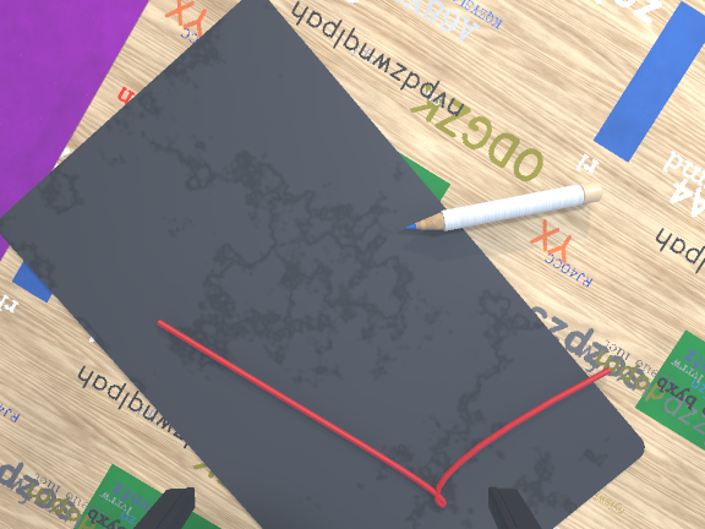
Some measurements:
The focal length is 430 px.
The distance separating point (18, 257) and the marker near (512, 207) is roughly 33.4 centimetres.
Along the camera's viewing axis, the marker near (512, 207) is 27.3 centimetres out.
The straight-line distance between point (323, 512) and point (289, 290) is 15.7 centimetres.
